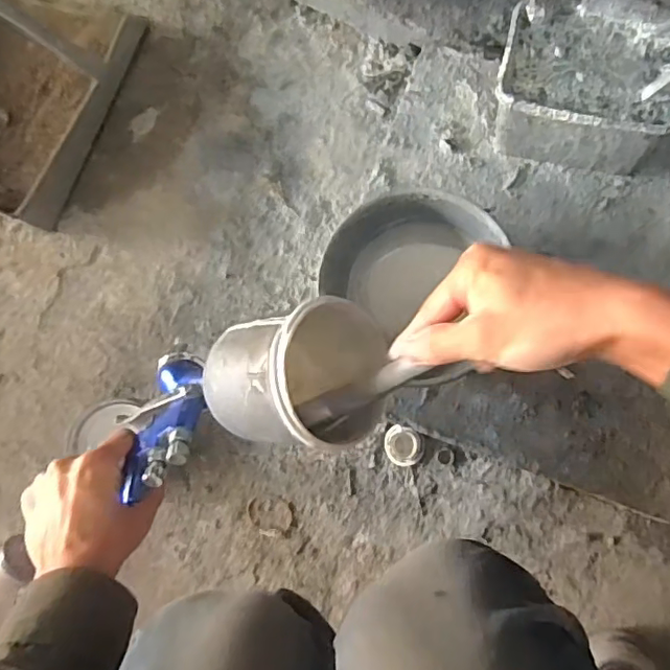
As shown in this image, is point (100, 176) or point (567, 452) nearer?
point (567, 452)

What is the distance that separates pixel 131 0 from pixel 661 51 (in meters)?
0.598

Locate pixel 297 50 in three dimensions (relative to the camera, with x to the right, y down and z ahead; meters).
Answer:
(-0.043, -0.344, 0.701)

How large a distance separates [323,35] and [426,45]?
15.0 cm

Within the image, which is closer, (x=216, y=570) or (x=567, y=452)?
(x=567, y=452)

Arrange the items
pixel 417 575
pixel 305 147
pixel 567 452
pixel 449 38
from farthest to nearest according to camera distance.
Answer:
1. pixel 305 147
2. pixel 449 38
3. pixel 567 452
4. pixel 417 575

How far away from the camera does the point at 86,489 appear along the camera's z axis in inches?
17.53

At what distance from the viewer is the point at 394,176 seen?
59.2 cm

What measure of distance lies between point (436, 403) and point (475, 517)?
14.2 cm

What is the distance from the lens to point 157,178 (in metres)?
0.704

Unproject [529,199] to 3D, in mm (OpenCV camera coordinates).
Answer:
(195, -136, 559)

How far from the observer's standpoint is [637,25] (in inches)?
17.77

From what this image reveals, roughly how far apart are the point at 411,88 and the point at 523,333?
41.7 centimetres

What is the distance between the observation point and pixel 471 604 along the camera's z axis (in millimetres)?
277

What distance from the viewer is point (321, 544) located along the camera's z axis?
2.101ft

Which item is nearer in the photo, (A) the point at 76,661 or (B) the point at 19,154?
(A) the point at 76,661

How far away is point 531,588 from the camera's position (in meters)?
0.317

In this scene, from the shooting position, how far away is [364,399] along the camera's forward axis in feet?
1.171

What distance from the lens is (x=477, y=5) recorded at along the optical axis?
1.988ft

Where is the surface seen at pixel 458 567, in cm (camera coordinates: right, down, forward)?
(6.4, 11.8, 29.7)

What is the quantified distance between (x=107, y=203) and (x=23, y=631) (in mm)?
469

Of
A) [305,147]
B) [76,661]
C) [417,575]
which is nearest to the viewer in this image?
[417,575]

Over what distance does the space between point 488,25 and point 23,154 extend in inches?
21.71
